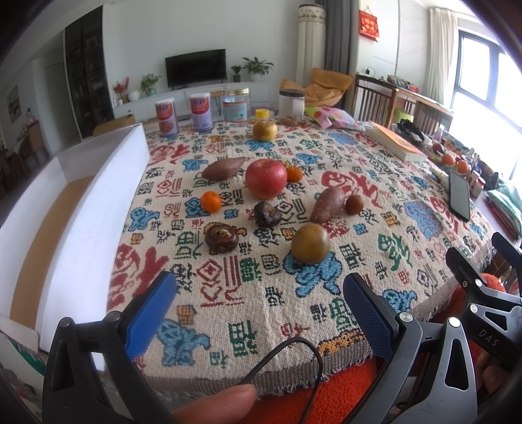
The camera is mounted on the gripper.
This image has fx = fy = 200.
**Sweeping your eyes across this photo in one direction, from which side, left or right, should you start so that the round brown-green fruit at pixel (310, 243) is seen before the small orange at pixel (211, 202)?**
right

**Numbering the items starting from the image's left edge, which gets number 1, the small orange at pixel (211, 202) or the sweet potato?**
the small orange

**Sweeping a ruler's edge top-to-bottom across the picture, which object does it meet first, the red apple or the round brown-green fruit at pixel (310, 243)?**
the red apple

